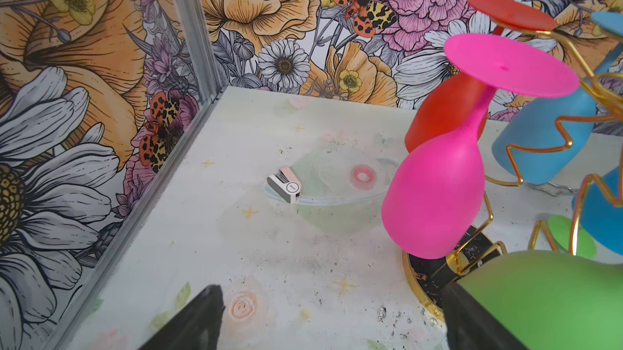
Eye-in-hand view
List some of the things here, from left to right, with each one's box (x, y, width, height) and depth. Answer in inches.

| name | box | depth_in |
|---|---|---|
| small white stapler | [267, 167, 34, 37] | 16.7 |
| pink plastic goblet | [381, 34, 198, 225] | 7.8 |

